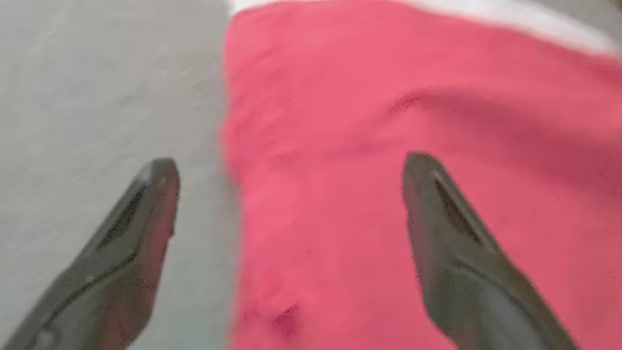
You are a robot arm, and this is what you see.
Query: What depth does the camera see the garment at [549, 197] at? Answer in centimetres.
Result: approximately 20.1 cm
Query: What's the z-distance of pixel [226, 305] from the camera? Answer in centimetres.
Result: approximately 17.0 cm
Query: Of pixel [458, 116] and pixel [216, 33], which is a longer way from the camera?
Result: pixel [216, 33]
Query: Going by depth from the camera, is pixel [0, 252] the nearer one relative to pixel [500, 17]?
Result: yep
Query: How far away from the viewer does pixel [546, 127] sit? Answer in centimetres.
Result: approximately 20.0 cm
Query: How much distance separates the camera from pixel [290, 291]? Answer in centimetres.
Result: approximately 15.1 cm
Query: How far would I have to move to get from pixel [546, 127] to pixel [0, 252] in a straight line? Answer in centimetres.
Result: approximately 18.4 cm
